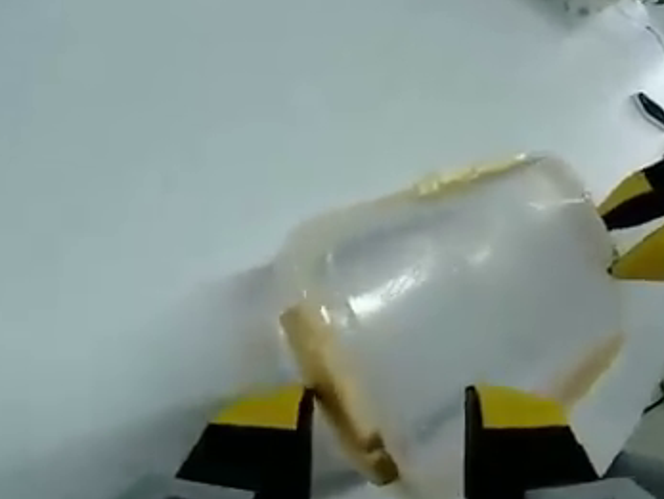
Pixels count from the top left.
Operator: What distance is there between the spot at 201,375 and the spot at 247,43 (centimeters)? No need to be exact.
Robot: They're about 20 centimeters apart.
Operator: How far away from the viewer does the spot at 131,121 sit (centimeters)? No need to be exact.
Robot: That's 19 centimeters.
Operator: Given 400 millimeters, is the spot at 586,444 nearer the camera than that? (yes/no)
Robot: Yes.
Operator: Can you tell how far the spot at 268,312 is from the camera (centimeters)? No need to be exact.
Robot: Its depth is about 19 centimeters.
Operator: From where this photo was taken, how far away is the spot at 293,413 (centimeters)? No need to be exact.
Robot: I'd estimate 10 centimeters.
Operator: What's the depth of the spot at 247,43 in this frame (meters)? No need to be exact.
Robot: The camera is 0.23 meters from the spot at 247,43.
